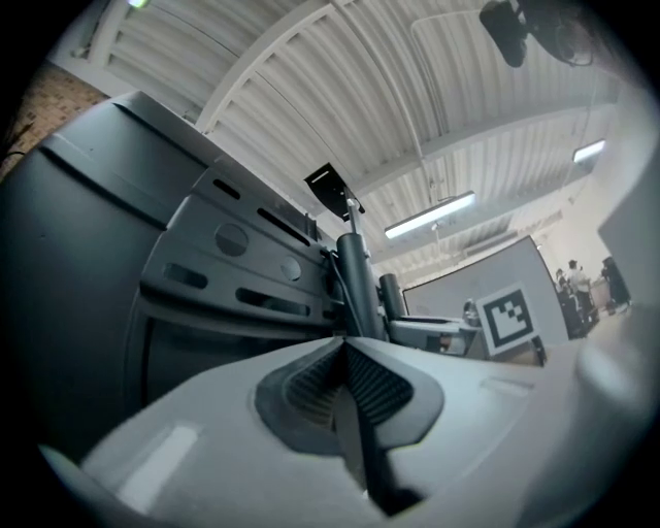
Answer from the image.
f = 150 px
Query: Can you tell how far the point at x=469, y=235 is from the camera?
Result: 2494mm
Query: Compute the depth of the point at x=237, y=171 in camera coordinates.
Result: 259mm
Query: I need to know which is nearer the camera, the point at x=380, y=226 or the point at x=199, y=201.
Result: The point at x=199, y=201
Query: does the point at x=437, y=160 sit closer to the lens than the point at x=425, y=347 does
(Y/N)
Result: N
Query: The point at x=404, y=329 is how far from the camera?
Result: 202mm
